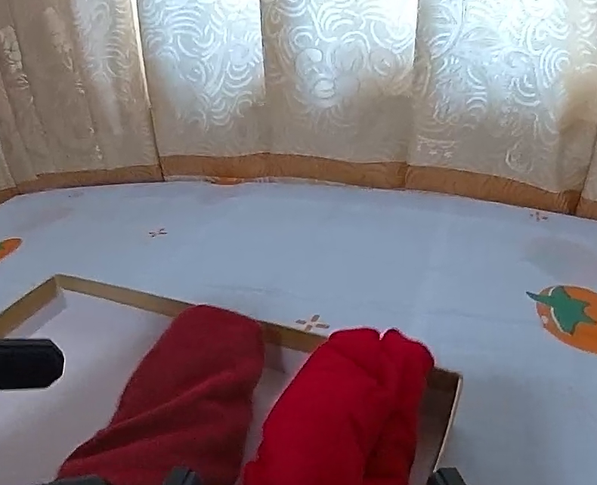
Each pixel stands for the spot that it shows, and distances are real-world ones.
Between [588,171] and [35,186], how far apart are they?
2.549 ft

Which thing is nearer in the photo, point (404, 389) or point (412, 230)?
point (404, 389)

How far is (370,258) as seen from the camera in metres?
0.358

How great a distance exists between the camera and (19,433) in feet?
0.708

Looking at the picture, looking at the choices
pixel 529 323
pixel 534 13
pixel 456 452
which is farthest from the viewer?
pixel 534 13

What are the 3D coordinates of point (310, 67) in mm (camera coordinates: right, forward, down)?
(11, 455, -181)

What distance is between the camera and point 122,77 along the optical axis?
20.80 inches

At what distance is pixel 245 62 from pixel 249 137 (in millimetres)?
91

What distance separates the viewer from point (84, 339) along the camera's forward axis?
28.6cm

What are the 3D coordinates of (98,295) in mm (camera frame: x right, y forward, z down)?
(-143, 313, 32)

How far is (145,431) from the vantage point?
0.489 feet

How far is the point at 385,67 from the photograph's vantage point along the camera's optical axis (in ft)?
1.425

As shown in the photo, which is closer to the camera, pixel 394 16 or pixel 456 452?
pixel 456 452

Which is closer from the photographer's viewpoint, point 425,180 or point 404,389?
point 404,389

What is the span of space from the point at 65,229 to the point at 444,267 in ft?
1.357

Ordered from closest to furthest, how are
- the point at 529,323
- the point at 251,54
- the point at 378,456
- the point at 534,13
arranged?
the point at 378,456 → the point at 529,323 → the point at 534,13 → the point at 251,54

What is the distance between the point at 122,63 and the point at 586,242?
0.540 metres

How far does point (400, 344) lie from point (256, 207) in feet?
1.008

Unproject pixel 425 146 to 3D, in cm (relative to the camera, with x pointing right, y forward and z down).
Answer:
(12.7, 46.0, -10.2)

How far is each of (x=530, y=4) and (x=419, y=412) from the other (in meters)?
0.368

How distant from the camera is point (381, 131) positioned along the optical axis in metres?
0.474

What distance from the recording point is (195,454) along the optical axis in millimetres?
148

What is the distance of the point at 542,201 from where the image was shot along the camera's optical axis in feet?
1.431
